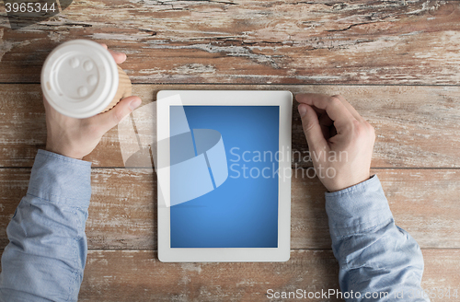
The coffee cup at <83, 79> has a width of 3.3 inches.
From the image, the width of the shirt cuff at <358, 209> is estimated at 3.3 inches.
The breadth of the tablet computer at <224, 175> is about 7.7 inches.
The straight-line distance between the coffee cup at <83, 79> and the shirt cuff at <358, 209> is 15.1 inches.
